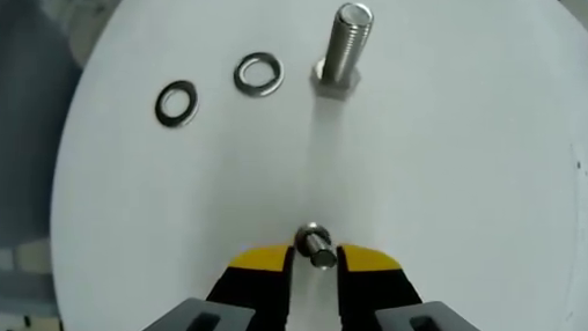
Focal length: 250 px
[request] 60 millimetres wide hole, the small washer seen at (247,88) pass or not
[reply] Yes.
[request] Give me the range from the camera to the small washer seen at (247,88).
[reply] 159 millimetres, roughly.
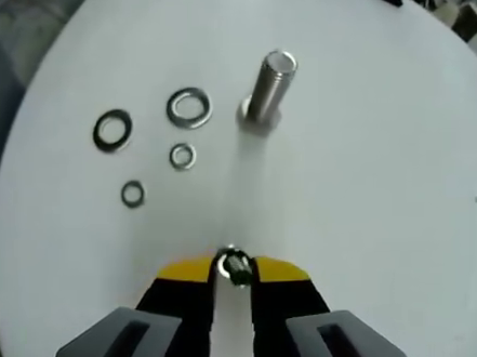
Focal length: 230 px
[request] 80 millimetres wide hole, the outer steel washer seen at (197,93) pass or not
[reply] Yes.
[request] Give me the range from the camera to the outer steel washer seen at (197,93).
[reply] 172 millimetres, roughly.
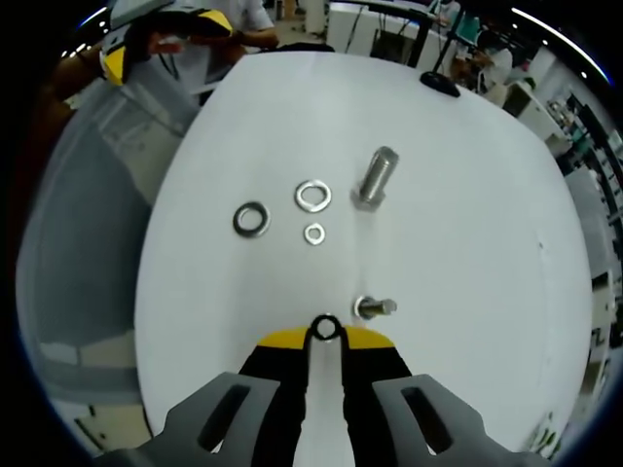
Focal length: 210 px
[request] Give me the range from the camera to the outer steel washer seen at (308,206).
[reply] 190 millimetres, roughly.
